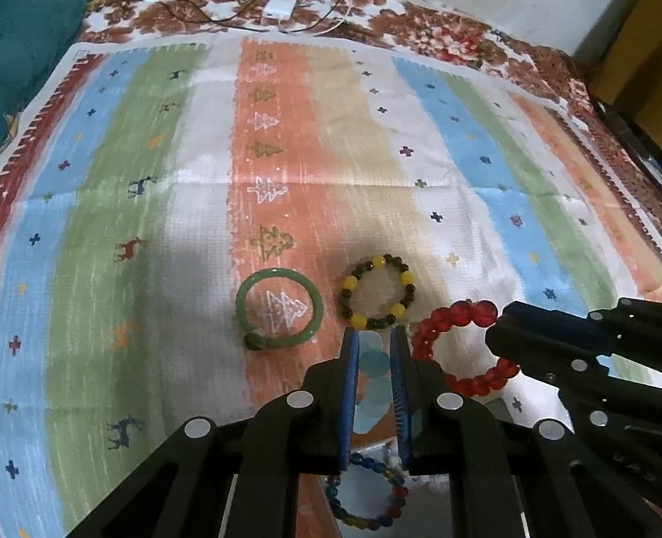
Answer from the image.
Operator: The striped cloth near (152, 224) is less than 40 centimeters from camera, true?
Robot: yes
Operator: What's the 3D distance the white charger near (277, 7) to the striped cloth near (152, 224)?
Robot: Going straight from the white charger near (277, 7) to the striped cloth near (152, 224) covers 67.2 centimeters.
Operator: How far is the white charger near (277, 7) from where the picture was taken?
Robot: The white charger near (277, 7) lies at roughly 61.6 centimeters from the camera.
Operator: Find the real distance, not the image one, between the point at (266, 381) and the point at (588, 65).
Robot: Between the point at (266, 381) and the point at (588, 65), the distance is 150.2 centimeters.
